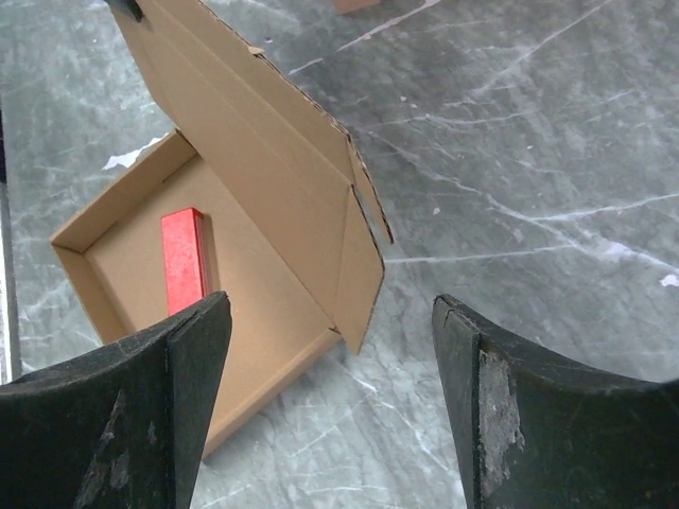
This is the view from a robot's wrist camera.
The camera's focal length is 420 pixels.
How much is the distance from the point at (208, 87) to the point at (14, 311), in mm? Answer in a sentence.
I'd say 298 mm.
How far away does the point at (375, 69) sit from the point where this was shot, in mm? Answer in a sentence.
The point at (375, 69) sits about 324 mm away.
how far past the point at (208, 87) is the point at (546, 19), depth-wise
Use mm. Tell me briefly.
109 mm behind.
